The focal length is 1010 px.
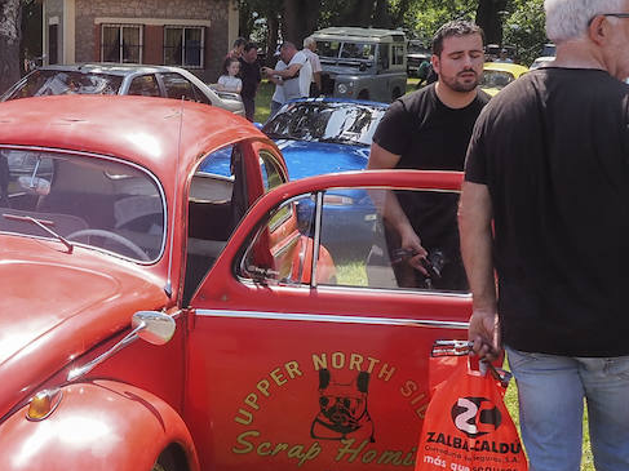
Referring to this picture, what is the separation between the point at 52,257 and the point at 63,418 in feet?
3.21

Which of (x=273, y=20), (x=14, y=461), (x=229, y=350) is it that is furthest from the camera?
(x=273, y=20)

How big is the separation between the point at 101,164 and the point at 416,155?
5.51 feet

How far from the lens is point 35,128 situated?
4090 millimetres

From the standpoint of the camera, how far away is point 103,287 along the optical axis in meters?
3.58

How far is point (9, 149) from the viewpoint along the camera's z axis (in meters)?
4.05

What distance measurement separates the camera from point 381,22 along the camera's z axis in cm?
4174

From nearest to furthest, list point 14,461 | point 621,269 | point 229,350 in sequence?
1. point 14,461
2. point 621,269
3. point 229,350

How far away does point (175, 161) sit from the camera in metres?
4.04

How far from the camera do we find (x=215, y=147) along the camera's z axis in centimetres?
440

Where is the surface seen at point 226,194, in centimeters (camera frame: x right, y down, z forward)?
(-44, -20, 497)

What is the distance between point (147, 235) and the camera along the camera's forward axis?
3939 millimetres

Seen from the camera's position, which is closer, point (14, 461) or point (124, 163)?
point (14, 461)

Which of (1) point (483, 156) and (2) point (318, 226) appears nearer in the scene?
(1) point (483, 156)

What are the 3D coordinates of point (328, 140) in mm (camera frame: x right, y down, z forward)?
(118, -1000, 10908)

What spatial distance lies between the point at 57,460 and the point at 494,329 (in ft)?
4.75

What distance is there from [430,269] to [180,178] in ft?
4.19

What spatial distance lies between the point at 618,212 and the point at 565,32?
0.58 metres

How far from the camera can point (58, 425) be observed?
289 centimetres

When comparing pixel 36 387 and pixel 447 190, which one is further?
pixel 447 190

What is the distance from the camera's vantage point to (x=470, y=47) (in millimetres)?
4971

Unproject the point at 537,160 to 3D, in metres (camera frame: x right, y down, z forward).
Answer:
(0.65, -0.22, 3.18)

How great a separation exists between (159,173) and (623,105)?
67.2 inches
